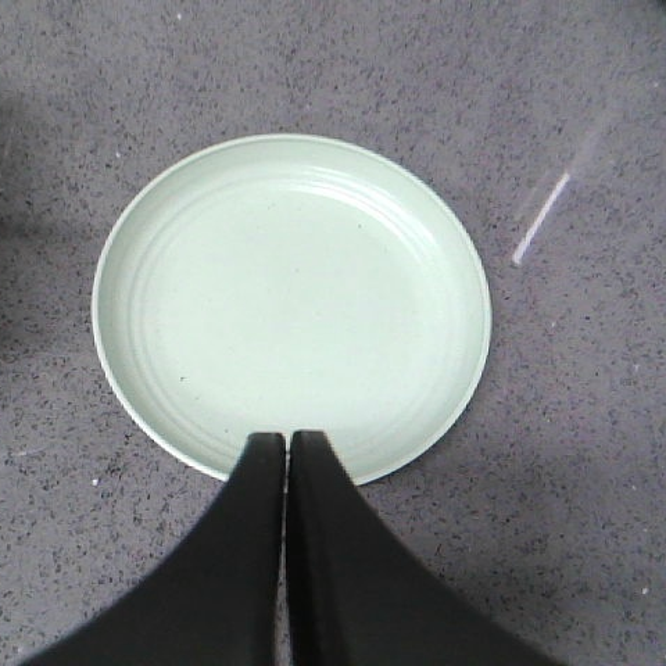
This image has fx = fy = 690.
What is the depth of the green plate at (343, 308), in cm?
34.1
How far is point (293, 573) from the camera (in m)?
0.105
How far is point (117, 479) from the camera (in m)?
0.327
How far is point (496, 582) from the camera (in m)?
0.320
